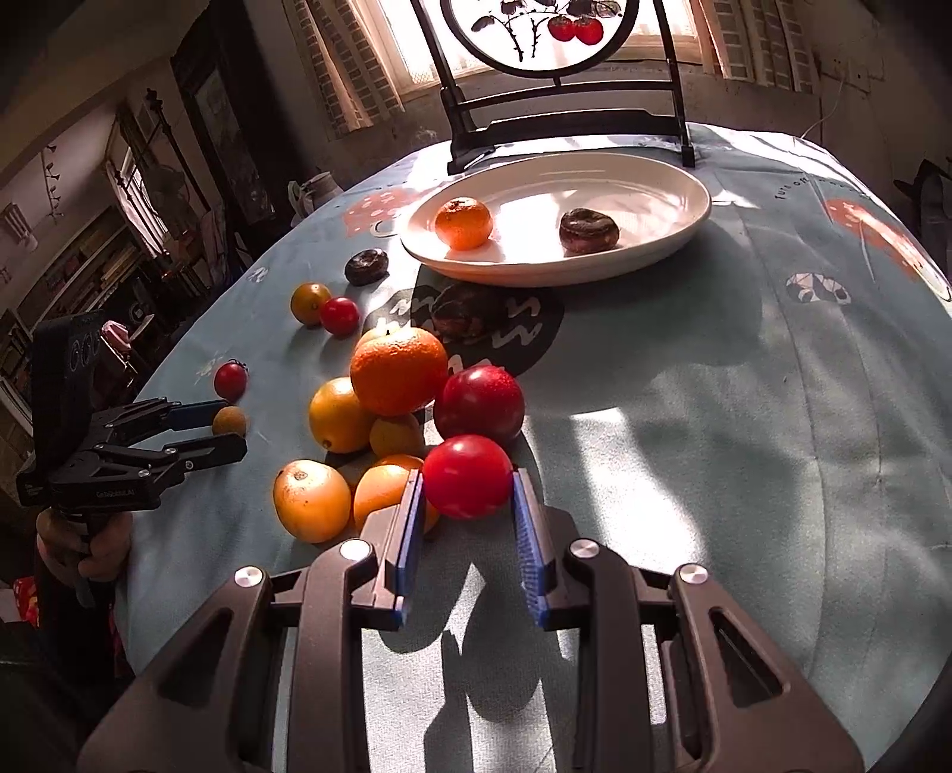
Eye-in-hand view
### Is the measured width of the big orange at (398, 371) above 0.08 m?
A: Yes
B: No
B

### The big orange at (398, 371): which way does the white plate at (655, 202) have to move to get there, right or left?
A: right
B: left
B

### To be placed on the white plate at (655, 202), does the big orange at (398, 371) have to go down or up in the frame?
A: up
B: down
A

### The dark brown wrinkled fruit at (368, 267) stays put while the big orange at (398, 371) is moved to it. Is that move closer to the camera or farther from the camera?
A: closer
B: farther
B

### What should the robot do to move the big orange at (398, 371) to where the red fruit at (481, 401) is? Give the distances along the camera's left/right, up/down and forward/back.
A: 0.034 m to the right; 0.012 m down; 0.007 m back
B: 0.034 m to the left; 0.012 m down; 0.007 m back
A

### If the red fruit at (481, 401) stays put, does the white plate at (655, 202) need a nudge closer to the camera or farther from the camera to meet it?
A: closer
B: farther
A

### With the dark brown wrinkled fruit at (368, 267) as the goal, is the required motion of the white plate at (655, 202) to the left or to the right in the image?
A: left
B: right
A

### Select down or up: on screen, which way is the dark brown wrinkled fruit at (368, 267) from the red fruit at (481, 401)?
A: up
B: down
A

